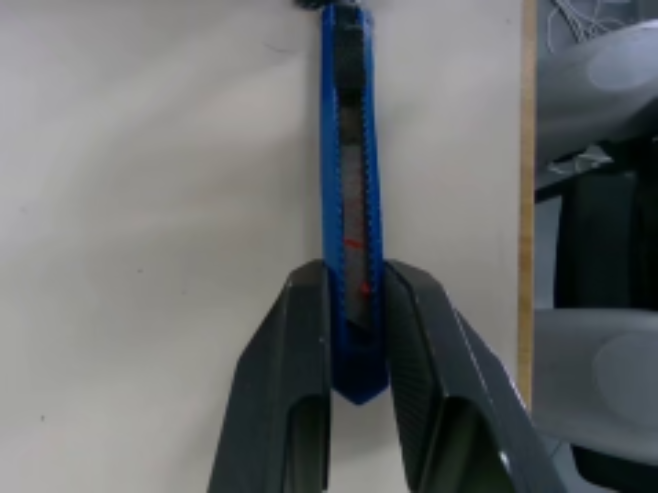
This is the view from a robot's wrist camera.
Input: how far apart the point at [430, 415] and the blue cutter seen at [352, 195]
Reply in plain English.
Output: That's roughly 5.3 centimeters.
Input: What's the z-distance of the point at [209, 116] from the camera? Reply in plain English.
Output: Roughly 10.7 centimeters.
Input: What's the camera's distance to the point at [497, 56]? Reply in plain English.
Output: Its depth is about 12.8 centimeters.
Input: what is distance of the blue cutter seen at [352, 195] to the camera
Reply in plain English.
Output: 9.6 centimeters, roughly.
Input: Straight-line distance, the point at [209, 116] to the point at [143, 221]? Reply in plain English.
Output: ~3.2 centimeters
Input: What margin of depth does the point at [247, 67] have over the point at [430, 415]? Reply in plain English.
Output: Around 4.8 centimeters, I think.
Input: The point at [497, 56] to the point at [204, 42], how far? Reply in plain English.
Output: 9.0 centimeters
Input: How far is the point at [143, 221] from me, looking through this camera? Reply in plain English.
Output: The depth is 10.1 centimeters.
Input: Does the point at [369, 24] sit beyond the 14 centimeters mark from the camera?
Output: No
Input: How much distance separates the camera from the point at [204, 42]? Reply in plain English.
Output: It's roughly 10.8 centimeters from the lens.
